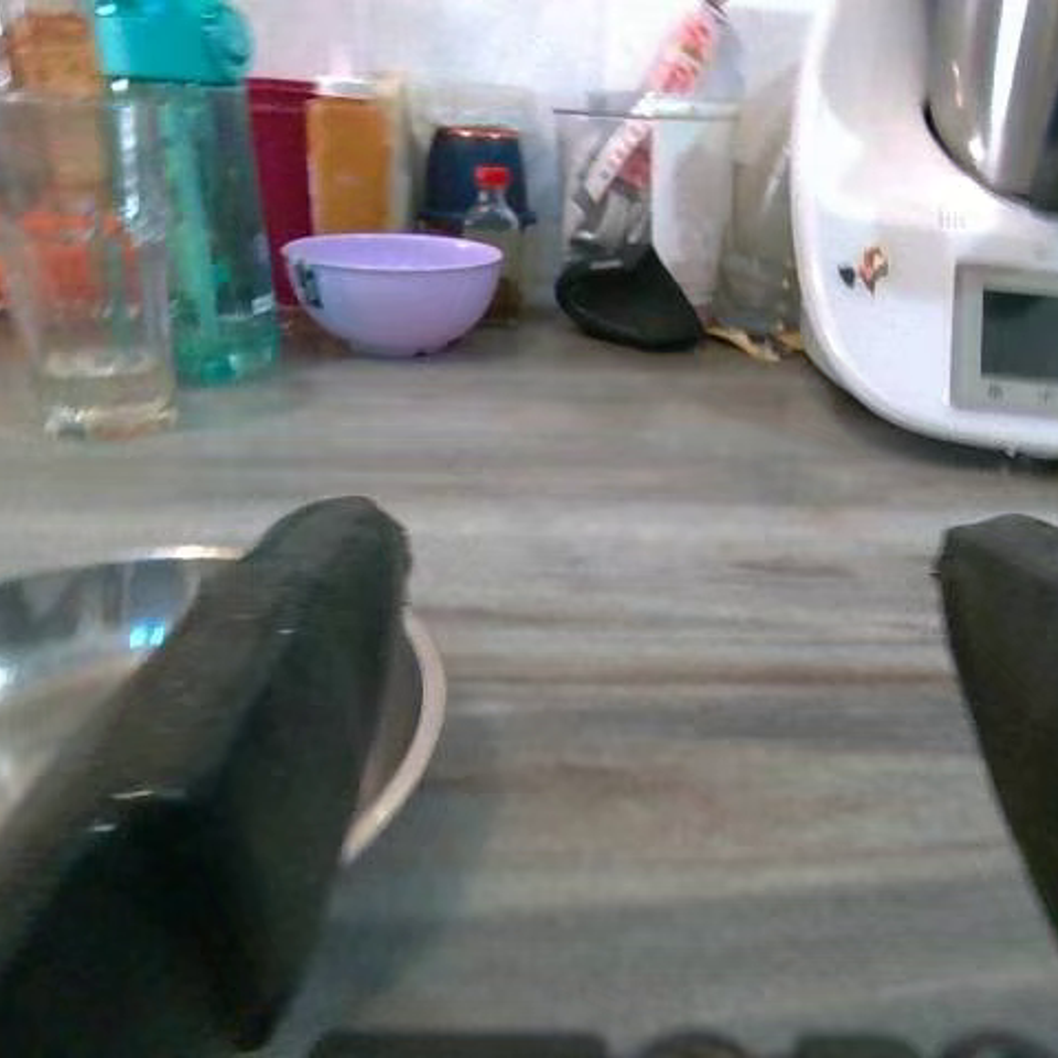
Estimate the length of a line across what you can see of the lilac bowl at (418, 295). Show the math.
True size ≈ 11.7 cm
Opposite edges: (298, 295), (490, 295)
Size in pixels = 490 - 298 = 192 px
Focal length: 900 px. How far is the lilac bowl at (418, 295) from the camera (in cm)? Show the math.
Distance = focal length × true size / size in pixels = 900 × 11.7 / 192 = 54.8 cm
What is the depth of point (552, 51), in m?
0.685
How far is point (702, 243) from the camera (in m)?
0.663
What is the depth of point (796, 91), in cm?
51.7
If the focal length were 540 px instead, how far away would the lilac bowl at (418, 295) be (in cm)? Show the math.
Distance = focal length × true size / size in pixels = 540 × 11.7 / 192 = 32.9 cm
